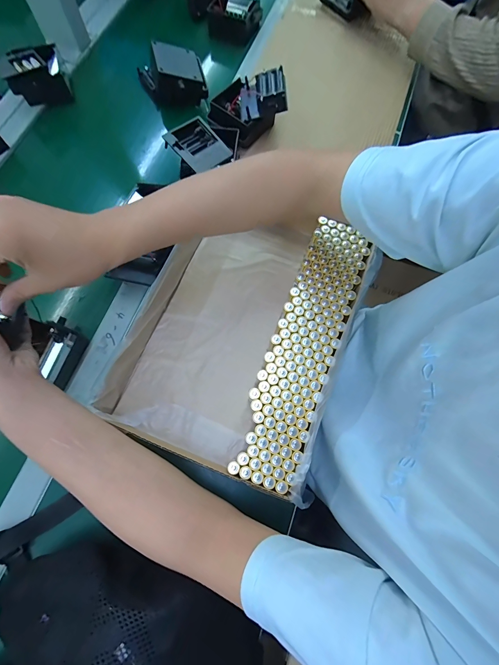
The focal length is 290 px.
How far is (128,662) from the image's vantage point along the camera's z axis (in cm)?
21.7

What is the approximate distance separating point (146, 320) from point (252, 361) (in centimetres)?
15.2

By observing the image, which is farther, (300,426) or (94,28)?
(94,28)

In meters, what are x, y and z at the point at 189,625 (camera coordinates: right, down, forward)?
(-0.055, 0.270, 0.241)

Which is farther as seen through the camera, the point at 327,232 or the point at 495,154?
the point at 327,232

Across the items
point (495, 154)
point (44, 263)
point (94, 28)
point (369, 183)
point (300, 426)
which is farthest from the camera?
point (94, 28)

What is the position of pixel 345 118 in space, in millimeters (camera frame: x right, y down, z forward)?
(187, -414, 599)

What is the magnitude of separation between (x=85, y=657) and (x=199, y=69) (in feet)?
2.736

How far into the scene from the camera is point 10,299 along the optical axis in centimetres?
28.3

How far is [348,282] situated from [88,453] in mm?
366

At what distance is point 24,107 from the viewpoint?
55.3 centimetres

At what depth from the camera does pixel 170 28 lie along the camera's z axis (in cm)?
69.5

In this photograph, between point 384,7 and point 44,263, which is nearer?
point 44,263

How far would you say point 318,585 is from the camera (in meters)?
0.206

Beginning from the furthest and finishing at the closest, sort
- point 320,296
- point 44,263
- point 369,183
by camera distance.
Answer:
point 320,296, point 369,183, point 44,263

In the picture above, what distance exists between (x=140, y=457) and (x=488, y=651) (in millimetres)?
285

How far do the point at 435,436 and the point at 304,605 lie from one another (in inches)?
6.64

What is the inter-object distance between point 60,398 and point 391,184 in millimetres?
378

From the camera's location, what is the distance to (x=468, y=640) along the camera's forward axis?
15.1 cm

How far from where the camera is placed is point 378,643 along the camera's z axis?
6.65 inches

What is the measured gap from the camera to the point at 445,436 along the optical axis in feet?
0.747

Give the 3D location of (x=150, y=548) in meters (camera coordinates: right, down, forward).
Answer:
(-0.095, 0.208, 0.256)

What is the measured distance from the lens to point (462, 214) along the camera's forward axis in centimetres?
23.4
